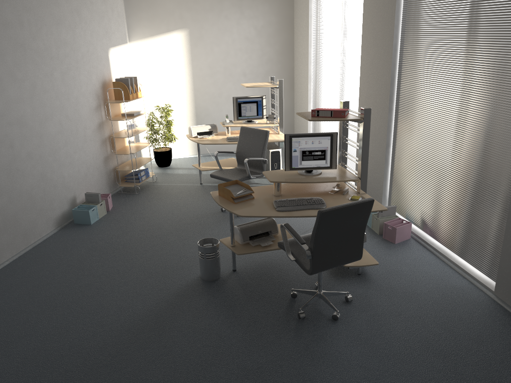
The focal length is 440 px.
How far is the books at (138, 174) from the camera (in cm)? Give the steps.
Edge pixels: (124, 178), (149, 173)
Real size ≈ 39.2 cm
Size in pixels = √((149 - 124)² + (178 - 173)²) = 25 px
Distance = focal length · real size / size in pixels = 440 · 39.2 / 25 = 689.9 cm
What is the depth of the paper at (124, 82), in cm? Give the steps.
Edge pixels: (116, 78), (131, 93)
Real size ≈ 31.5 cm
Size in pixels = √((131 - 116)² + (93 - 78)²) = 21 px
Distance = focal length · real size / size in pixels = 440 · 31.5 / 21 = 660.0 cm
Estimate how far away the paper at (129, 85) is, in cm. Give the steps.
Edge pixels: (125, 77), (130, 94)
Real size ≈ 26.2 cm
Size in pixels = √((130 - 125)² + (94 - 77)²) = 18 px
Distance = focal length · real size / size in pixels = 440 · 26.2 / 18 = 640.4 cm
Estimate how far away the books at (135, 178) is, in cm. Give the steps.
Edge pixels: (125, 176), (149, 177)
Real size ≈ 38.0 cm
Size in pixels = √((149 - 125)² + (177 - 176)²) = 24 px
Distance = focal length · real size / size in pixels = 440 · 38.0 / 24 = 696.7 cm
